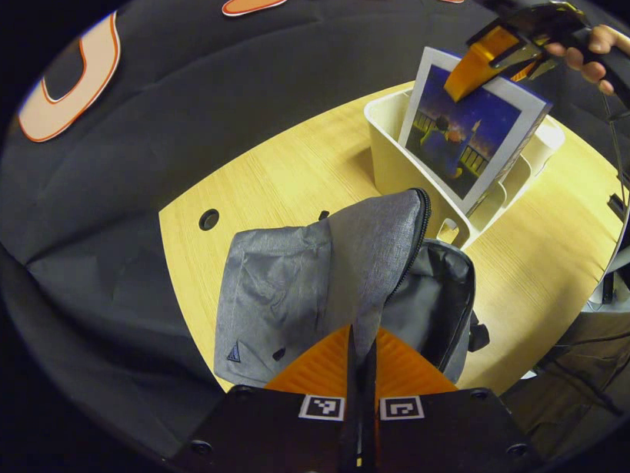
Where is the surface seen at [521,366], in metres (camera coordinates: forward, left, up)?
(0.245, -0.330, -0.258)

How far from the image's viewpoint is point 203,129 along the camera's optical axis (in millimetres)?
458

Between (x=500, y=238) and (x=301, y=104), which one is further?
(x=301, y=104)

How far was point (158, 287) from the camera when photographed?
1.662ft

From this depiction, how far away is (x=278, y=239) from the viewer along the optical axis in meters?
0.401

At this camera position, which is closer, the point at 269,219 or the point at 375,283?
the point at 375,283

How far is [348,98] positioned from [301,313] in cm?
62.0

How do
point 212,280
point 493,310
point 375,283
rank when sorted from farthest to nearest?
1. point 212,280
2. point 493,310
3. point 375,283

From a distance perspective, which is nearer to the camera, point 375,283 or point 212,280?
point 375,283

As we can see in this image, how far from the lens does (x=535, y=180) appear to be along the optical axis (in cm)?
37.6

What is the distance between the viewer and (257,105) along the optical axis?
0.479 meters

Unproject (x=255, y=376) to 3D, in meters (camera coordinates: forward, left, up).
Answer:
(0.312, 0.101, -0.238)

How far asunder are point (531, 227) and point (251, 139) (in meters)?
0.674

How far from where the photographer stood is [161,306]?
49.0 cm

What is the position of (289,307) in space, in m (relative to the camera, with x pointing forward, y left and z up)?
(0.349, 0.040, -0.118)

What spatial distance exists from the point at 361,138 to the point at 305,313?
0.450 m

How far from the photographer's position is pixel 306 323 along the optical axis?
32.8 cm

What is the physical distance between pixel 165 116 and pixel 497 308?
73.1cm

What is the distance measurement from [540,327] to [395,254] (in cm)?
40.2

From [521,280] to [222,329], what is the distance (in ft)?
1.705

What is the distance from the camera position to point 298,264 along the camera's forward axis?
0.378m

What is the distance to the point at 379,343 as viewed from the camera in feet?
0.375

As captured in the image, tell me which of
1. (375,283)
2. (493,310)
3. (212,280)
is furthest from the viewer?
(212,280)
